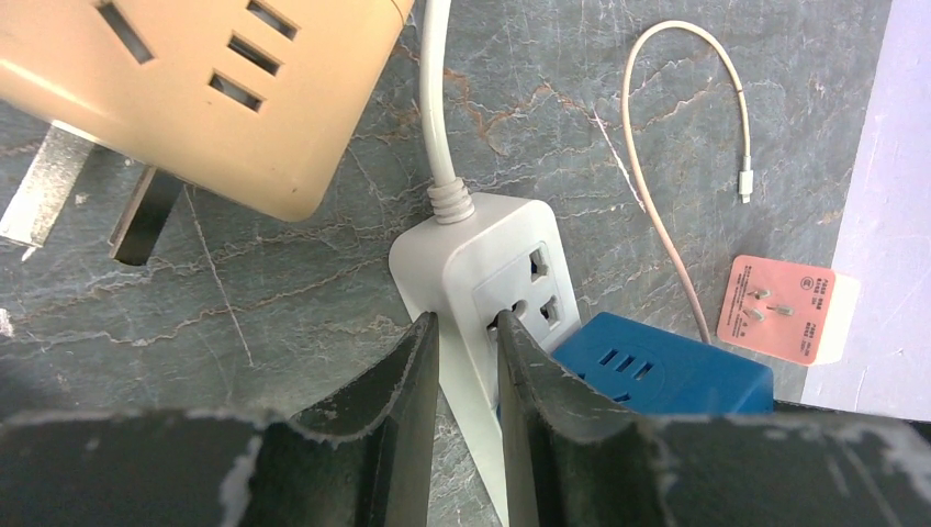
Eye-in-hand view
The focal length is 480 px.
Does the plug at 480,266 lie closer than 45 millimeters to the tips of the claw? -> yep
